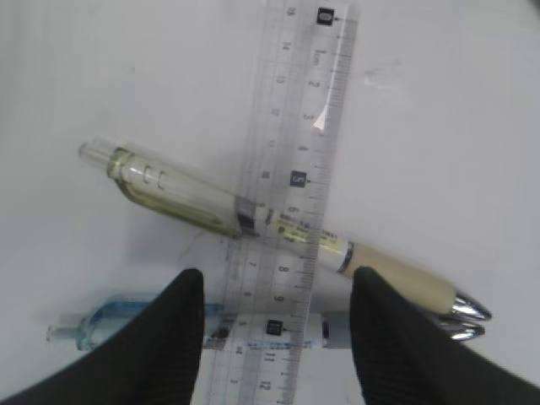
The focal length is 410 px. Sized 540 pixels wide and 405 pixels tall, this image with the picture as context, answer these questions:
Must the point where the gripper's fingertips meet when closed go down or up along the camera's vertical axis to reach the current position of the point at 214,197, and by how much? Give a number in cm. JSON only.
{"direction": "up", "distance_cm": 2.9}

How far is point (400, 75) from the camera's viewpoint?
13.8 centimetres

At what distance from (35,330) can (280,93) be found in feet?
0.39

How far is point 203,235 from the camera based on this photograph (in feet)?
0.47

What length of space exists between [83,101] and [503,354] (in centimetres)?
17.0

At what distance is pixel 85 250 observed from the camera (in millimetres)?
146

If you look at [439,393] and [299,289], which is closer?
[439,393]

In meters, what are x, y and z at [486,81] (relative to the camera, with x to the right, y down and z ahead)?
(0.071, -0.035, 0.138)

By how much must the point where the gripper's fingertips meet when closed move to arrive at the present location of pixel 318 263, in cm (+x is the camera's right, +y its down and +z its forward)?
(1.4, -0.5, 2.5)

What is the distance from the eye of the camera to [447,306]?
0.14m

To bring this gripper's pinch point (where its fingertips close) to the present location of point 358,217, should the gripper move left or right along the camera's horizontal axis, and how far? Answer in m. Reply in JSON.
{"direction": "right", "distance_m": 0.028}

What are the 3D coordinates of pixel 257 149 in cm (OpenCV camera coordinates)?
(-0.4, -1.3, 14.0)

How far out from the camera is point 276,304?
146mm

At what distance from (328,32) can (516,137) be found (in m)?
0.07

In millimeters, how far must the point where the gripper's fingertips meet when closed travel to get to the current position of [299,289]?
27

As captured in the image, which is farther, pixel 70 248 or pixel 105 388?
pixel 70 248

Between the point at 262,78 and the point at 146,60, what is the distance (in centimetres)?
3.9

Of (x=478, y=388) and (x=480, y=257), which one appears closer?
(x=478, y=388)

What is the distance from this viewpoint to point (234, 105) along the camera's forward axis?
139mm

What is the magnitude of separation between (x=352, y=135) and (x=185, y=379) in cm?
8.9

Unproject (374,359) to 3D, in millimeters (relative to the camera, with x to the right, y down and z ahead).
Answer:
(24, 40, 98)

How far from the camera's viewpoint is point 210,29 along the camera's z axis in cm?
13.7

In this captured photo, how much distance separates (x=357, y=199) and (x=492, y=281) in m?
0.06

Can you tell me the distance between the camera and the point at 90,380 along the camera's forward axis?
68 mm

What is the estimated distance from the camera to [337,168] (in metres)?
0.14
